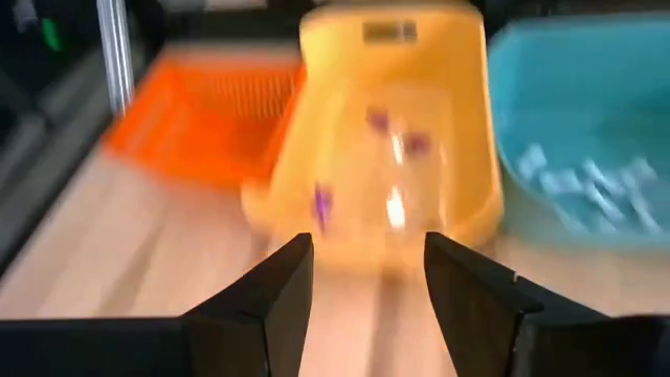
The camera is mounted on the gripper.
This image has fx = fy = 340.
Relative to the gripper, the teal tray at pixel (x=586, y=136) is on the right.
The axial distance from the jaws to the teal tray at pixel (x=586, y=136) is 17 cm.
